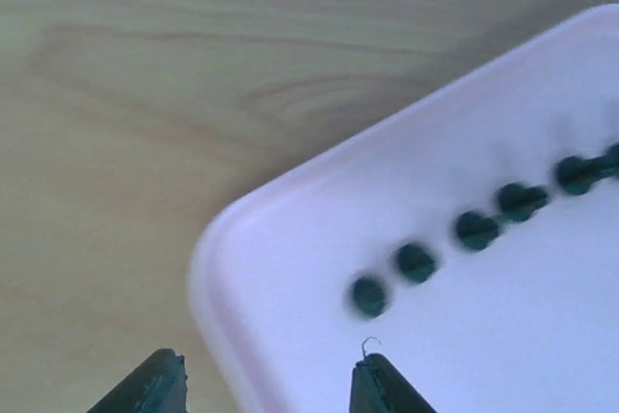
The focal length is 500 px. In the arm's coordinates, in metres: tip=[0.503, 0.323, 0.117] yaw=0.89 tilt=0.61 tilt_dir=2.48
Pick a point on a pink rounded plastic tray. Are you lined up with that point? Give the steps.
Pink rounded plastic tray: pixel (538, 339)
Where the gripper would land if lowered vertically: (276, 332)
Error right in the image ≈ 0.101 m
Error up in the image ≈ -0.003 m
Image right, in the arm's axes = (cos(yaw), sin(yaw)) = (cos(0.89), sin(0.89)) = (0.629, 0.777)
Image up, in the arm's axes = (-sin(yaw), cos(yaw)) = (-0.777, 0.629)
Move = error right × image right + error up × image up = 0.101 × (0.629, 0.777) + (-0.003) × (-0.777, 0.629) = (0.066, 0.077) m
New position = tip + move = (0.503, 0.323) + (0.066, 0.077) = (0.569, 0.400) m
Distance to move = √(0.066² + 0.077²) = 0.101 m
Lined up (within 0.02 m)? 0.101 ≥ 0.02, so no
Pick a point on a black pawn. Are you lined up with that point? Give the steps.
Black pawn: pixel (518, 200)
Where the gripper would land if lowered vertically: (276, 332)
Error right in the image ≈ 0.091 m
Error up in the image ≈ 0.049 m
Image right, in the arm's axes = (cos(yaw), sin(yaw)) = (cos(0.89), sin(0.89)) = (0.629, 0.777)
Image up, in the arm's axes = (-sin(yaw), cos(yaw)) = (-0.777, 0.629)
Move = error right × image right + error up × image up = 0.091 × (0.629, 0.777) + 0.049 × (-0.777, 0.629) = (0.019, 0.102) m
New position = tip + move = (0.503, 0.323) + (0.019, 0.102) = (0.522, 0.425) m
Distance to move = √(0.019² + 0.102²) = 0.104 m
Lined up (within 0.02 m)? 0.104 ≥ 0.02, so no
